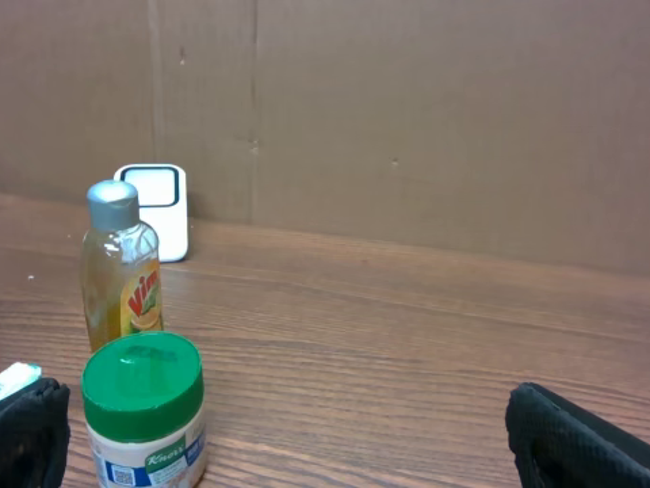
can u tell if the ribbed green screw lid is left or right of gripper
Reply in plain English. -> Left, no doubt.
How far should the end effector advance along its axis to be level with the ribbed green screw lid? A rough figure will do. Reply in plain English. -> Roughly 5 inches.
